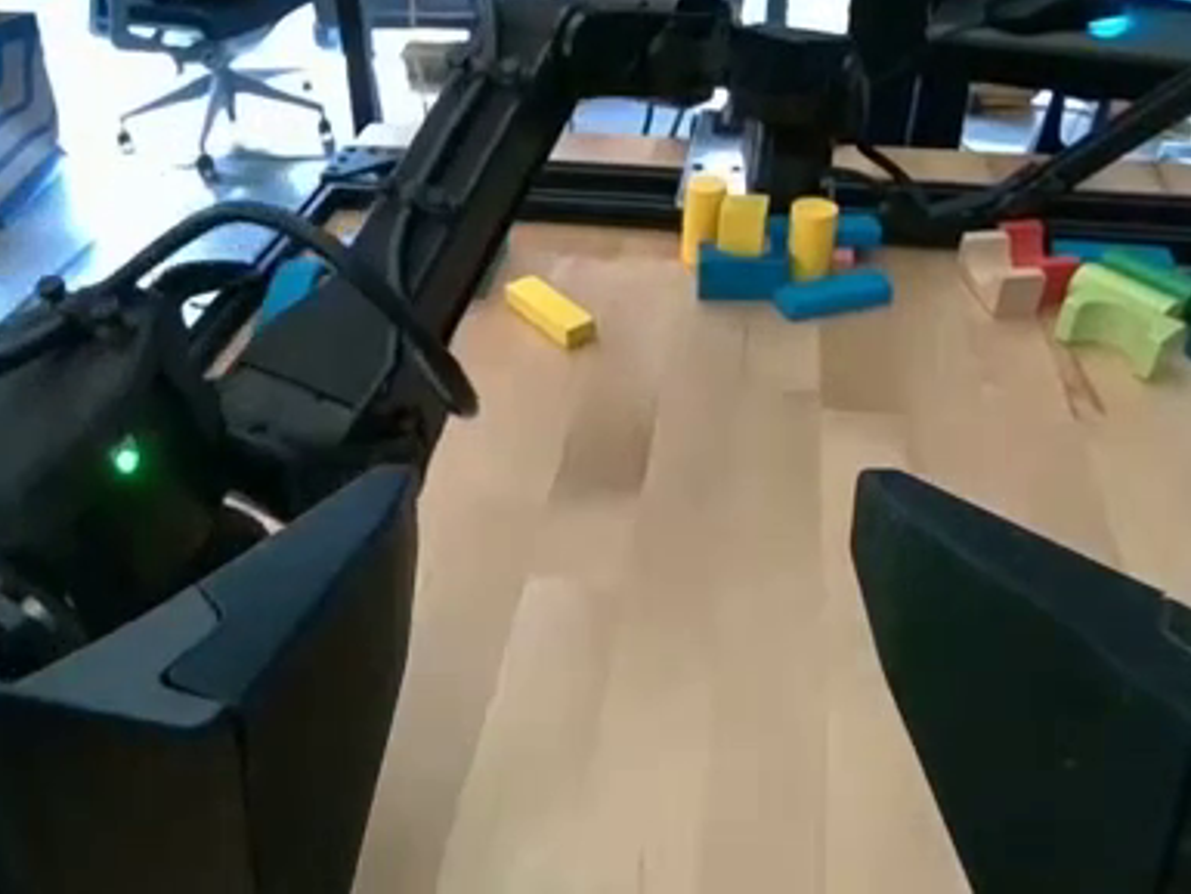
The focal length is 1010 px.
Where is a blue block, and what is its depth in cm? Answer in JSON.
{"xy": [852, 292], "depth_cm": 65.1}
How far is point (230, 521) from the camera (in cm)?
30.1
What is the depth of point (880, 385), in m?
0.589
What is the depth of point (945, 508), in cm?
9.3
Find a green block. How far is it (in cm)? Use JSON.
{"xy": [1124, 261], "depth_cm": 63.6}
